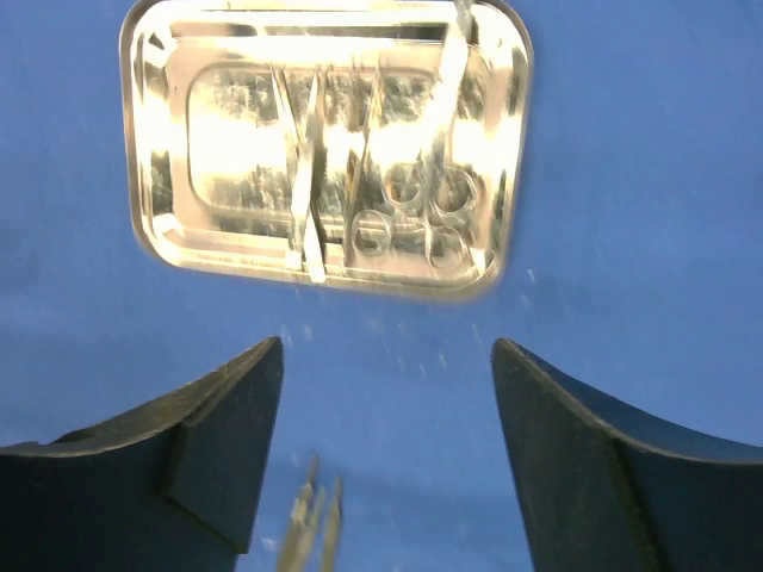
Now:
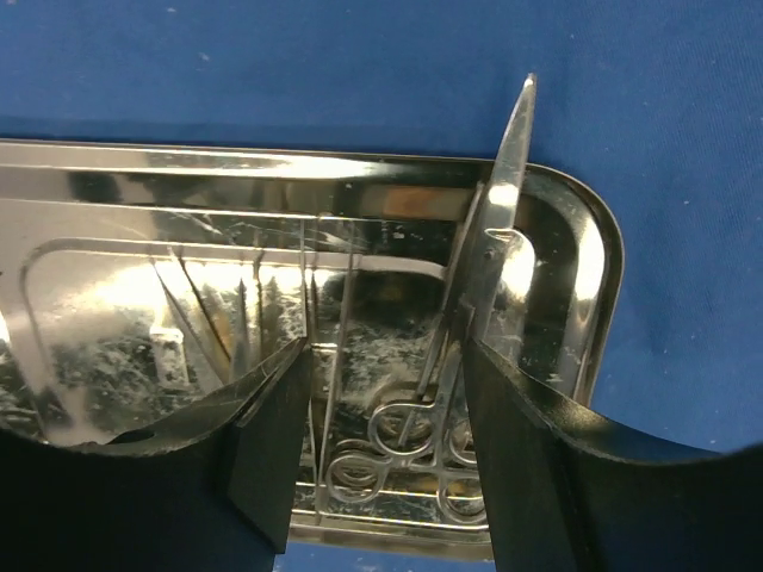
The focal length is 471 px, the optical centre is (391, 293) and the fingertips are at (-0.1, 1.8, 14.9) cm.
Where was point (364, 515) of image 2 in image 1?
[374, 268]
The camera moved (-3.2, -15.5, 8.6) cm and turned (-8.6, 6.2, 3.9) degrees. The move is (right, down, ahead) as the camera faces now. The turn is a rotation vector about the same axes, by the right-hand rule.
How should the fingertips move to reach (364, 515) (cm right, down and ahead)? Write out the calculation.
Same point in image 1: (374, 268)
Lens distortion: small
Corrected for the turn = (374, 268) rotated by (8.6, -6.2, -3.9) degrees = (317, 198)
Shift in y = 198 - 515 = -317 px
Pixels from centre = 198 - 293 = -95 px
Depth = (focal length × move down - pixels from centre × move ahead) / shift = (471 × (-15.5) - (-95) × 8.6) / (-317) = (-7300.5 - (-817)) / (-317) = -6483.5 / (-317) = 20.5 cm
Right of the camera = (x - centre x) × depth / focal length = (364 - 391) × 20.5 / 471 = -1.2 cm
Down from the camera = (y - centre y) × depth / focal length = (515 - 293) × 20.5 / 471 = 9.7 cm
Offset = (right, down, depth) - fingertips = (-1.2, 9.7, 20.5) - (-0.1, 1.8, 14.9) = (-1.1, 7.9, 5.6) cm
Would the fingertips close on that exact spot? no
